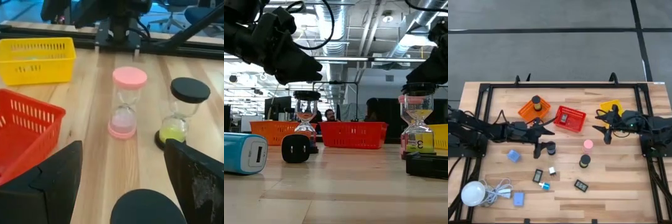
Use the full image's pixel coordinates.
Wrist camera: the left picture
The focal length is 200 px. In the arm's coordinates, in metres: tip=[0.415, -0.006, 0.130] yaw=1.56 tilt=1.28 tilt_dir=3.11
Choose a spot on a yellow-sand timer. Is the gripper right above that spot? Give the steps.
Yellow-sand timer: pixel (180, 112)
Where the gripper would land: (119, 191)
Offset right in the image ≈ 0.086 m
Offset up in the image ≈ 0.128 m
Image right, in the arm's axes = (cos(yaw), sin(yaw)) = (cos(1.56), sin(1.56)) = (0.011, 1.000)
Image up, in the arm's axes = (-sin(yaw), cos(yaw)) = (-1.000, 0.011)
Move = offset right * image right + offset up * image up = 0.086 * (0.011, 1.000) + 0.128 * (-1.000, 0.011) = (-0.127, 0.087) m
Goal = tip + move = (0.415, -0.006) + (-0.127, 0.087) = (0.288, 0.081) m
Length of the move = sqrt((-0.127)^2 + 0.087^2) = 0.154 m
Lined up (within 0.02 m)? 0.154 >= 0.02, so no
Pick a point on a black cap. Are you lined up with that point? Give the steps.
Black cap: pixel (147, 208)
Where the gripper would land: (119, 191)
Offset right in the image ≈ 0.016 m
Offset up in the image ≈ -0.012 m
Image right, in the arm's axes = (cos(yaw), sin(yaw)) = (cos(1.56), sin(1.56)) = (0.011, 1.000)
Image up, in the arm's axes = (-sin(yaw), cos(yaw)) = (-1.000, 0.011)
Move = offset right * image right + offset up * image up = 0.016 * (0.011, 1.000) + (-0.012) * (-1.000, 0.011) = (0.012, 0.016) m
Goal = tip + move = (0.415, -0.006) + (0.012, 0.016) = (0.427, 0.010) m
Length of the move = sqrt(0.012^2 + 0.016^2) = 0.02000 m
Lined up (within 0.02 m)? 0.02000 >= 0.02, so no
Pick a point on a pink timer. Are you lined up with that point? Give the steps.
Pink timer: pixel (126, 102)
Where the gripper would land: (119, 191)
Offset right in the image ≈ 0.019 m
Offset up in the image ≈ 0.152 m
Image right, in the arm's axes = (cos(yaw), sin(yaw)) = (cos(1.56), sin(1.56)) = (0.011, 1.000)
Image up, in the arm's axes = (-sin(yaw), cos(yaw)) = (-1.000, 0.011)
Move = offset right * image right + offset up * image up = 0.019 * (0.011, 1.000) + 0.152 * (-1.000, 0.011) = (-0.152, 0.021) m
Goal = tip + move = (0.415, -0.006) + (-0.152, 0.021) = (0.263, 0.015) m
Length of the move = sqrt((-0.152)^2 + 0.021^2) = 0.153 m
Lined up (within 0.02 m)? 0.153 >= 0.02, so no
